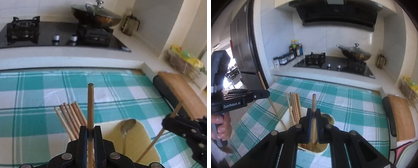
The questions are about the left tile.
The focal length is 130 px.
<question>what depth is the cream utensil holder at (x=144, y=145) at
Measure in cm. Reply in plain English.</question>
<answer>Along the camera's viewing axis, the cream utensil holder at (x=144, y=145) is 24.9 centimetres out.</answer>
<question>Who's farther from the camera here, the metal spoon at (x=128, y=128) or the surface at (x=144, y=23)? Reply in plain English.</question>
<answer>Checking the metal spoon at (x=128, y=128) against the surface at (x=144, y=23), the farther from the camera turns out to be the surface at (x=144, y=23).</answer>
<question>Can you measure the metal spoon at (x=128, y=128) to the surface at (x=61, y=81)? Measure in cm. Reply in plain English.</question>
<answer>The segment joining the metal spoon at (x=128, y=128) and the surface at (x=61, y=81) has a length of 31.3 centimetres.</answer>
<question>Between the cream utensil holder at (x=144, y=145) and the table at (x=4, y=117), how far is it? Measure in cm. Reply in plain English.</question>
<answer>The 3D distance between the table at (x=4, y=117) and the cream utensil holder at (x=144, y=145) comes to 37.6 centimetres.</answer>
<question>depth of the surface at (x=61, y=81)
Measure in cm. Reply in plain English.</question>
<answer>Relative to the camera, the surface at (x=61, y=81) sits at a depth of 48.1 centimetres.</answer>
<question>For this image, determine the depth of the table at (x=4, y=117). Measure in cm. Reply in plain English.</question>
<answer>The camera depth at the table at (x=4, y=117) is 29.3 centimetres.</answer>
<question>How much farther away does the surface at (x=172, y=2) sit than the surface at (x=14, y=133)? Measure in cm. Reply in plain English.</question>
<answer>Compared with the surface at (x=14, y=133), the surface at (x=172, y=2) is farther from the lens by 42.4 centimetres.</answer>
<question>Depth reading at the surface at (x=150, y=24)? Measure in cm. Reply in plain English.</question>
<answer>In camera coordinates, the surface at (x=150, y=24) has a depth of 91.4 centimetres.</answer>
